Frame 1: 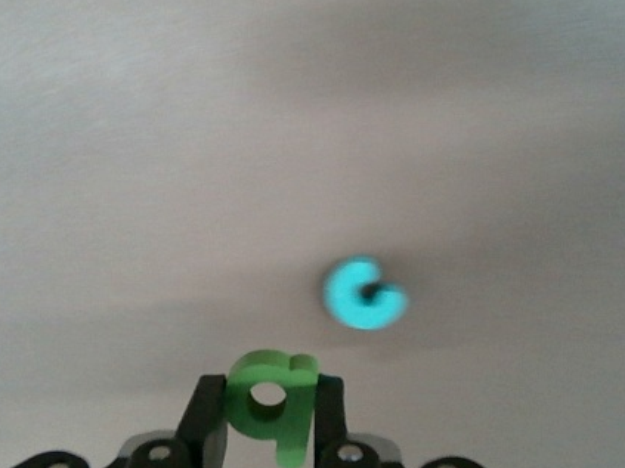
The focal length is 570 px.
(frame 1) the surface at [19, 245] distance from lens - 19.9 cm
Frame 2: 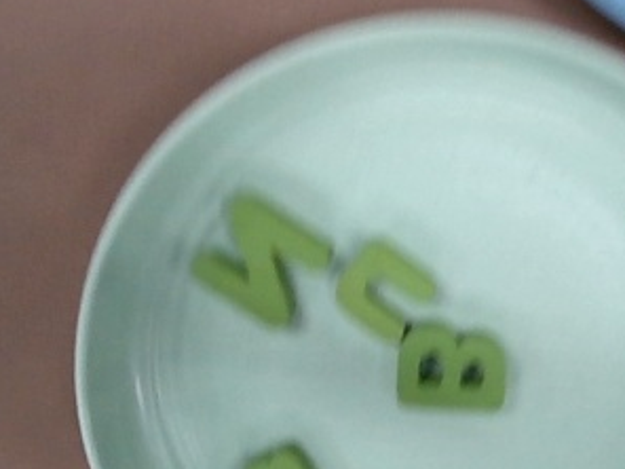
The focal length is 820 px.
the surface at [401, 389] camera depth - 22.8 cm
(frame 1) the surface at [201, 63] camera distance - 18.0 cm
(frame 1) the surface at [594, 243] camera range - 19.6 cm
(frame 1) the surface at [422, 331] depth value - 20.6 cm
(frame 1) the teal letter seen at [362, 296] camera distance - 20.1 cm
